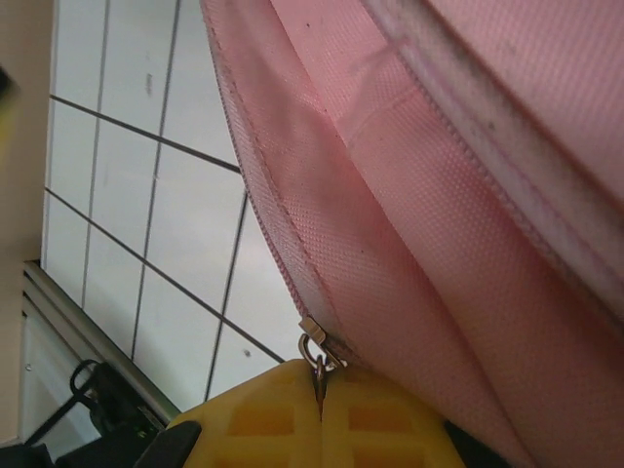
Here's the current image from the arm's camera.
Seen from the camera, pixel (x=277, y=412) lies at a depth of 6.9cm.
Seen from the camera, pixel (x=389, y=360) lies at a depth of 8.0cm.
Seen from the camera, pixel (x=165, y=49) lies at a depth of 27.5cm.
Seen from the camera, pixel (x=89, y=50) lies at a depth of 34.1cm.
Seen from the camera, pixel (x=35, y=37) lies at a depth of 39.2cm.
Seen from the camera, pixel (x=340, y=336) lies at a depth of 8.6cm.
